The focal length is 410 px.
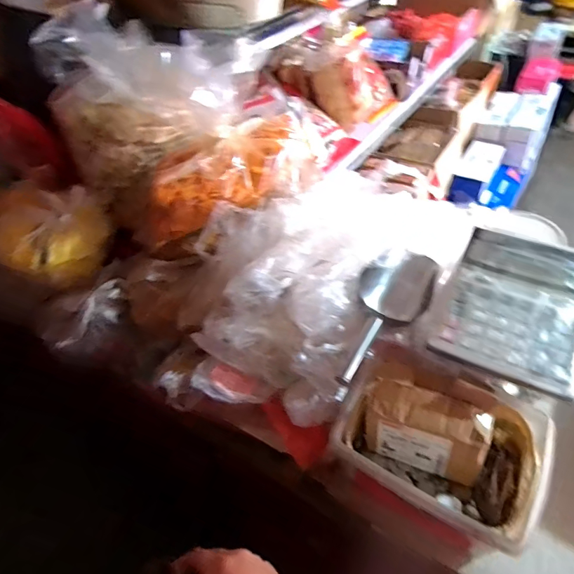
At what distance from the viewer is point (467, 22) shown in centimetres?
172.5

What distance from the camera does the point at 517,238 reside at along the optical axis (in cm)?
53.3

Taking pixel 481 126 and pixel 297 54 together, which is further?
pixel 481 126

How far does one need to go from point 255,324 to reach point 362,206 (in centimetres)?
24.7

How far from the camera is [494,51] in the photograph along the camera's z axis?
92.28 inches

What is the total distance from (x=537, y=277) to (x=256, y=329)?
0.371 metres

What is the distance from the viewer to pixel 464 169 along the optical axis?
1.777 metres

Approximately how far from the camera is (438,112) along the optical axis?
68.80 inches

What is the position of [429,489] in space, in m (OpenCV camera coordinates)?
(0.160, 0.228, 0.463)

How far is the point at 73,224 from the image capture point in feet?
2.439

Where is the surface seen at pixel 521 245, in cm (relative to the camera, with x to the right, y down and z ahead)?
(30.1, -5.4, 52.9)

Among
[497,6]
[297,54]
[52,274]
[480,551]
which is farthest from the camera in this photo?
[497,6]

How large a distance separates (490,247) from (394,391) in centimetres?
24.2

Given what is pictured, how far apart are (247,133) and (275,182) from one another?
12.3cm

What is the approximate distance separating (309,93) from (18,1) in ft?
2.369

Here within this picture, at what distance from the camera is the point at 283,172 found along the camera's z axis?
669 millimetres

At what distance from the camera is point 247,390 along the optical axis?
57.3 cm

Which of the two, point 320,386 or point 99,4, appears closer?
point 320,386

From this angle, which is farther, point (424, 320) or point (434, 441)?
point (424, 320)

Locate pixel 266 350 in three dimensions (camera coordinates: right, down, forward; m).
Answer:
(-0.029, 0.090, 0.583)

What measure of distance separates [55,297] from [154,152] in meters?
0.332

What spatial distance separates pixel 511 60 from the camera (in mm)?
2151

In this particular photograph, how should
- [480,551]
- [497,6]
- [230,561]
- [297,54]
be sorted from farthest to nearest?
[497,6] > [297,54] > [480,551] > [230,561]
